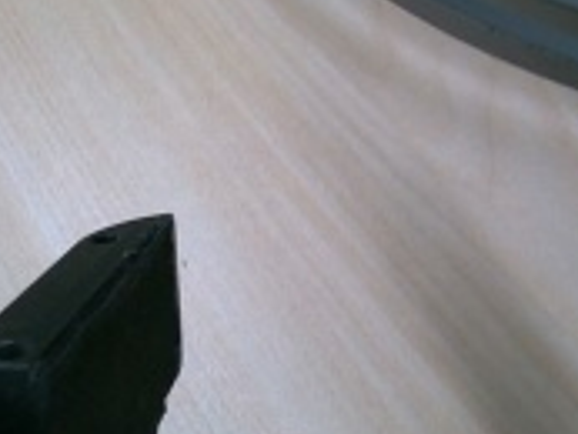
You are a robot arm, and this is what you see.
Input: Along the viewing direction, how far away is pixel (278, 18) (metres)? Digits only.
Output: 0.184
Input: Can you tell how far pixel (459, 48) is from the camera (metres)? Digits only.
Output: 0.170
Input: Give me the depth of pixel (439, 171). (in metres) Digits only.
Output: 0.167
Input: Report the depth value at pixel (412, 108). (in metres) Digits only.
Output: 0.171
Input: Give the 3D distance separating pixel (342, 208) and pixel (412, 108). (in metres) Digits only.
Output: 0.029
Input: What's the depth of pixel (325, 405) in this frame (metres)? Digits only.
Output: 0.167
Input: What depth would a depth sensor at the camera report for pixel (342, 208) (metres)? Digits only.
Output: 0.172
